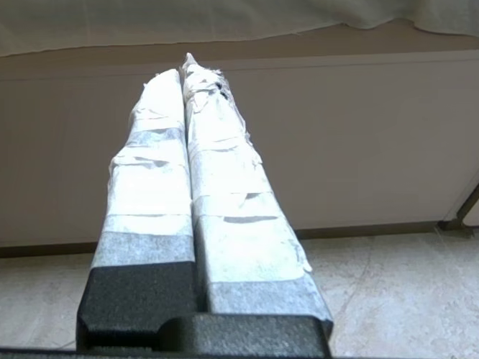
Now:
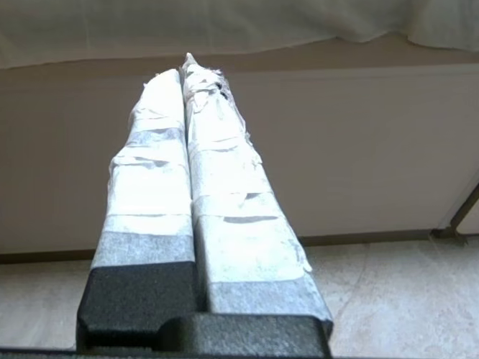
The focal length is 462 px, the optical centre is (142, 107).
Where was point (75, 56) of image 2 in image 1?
[75, 43]
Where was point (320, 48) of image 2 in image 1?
[324, 35]
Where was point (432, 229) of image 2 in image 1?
[438, 221]
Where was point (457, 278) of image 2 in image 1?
[463, 271]
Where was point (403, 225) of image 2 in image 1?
[409, 217]
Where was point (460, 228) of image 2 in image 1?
[466, 220]
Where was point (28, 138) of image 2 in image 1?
[27, 128]
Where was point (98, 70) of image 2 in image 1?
[98, 57]
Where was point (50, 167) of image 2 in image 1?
[50, 157]
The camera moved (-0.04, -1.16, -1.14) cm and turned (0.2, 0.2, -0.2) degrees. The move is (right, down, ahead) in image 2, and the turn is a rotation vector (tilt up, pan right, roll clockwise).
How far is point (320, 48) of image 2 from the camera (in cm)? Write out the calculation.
Match in image 1: (324, 35)
Lens distortion: small
With the camera's turn undone = (324, 35) rotated by (-0.2, -0.2, 0.2) degrees = (322, 37)
Disparity in y = 37 - 48 = -11 px
Pixels from centre = 37 - 107 = -70 px
Depth = (focal length * move down - pixels from centre * move ahead) / disparity = (462 * (-1.16) - (-70) * (-1.14)) / (-11) = (-535.92 - 79.8) / (-11) = -615.72 / (-11) = 56.0 cm
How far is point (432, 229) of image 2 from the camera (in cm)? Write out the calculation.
Match in image 1: (438, 221)
Lens distortion: small
With the camera's turn undone = (438, 221) rotated by (-0.2, -0.2, 0.2) degrees = (436, 223)
Disparity in y = 223 - 229 = -6 px, too small to triangulate
Depth by eye: about 76.3 cm
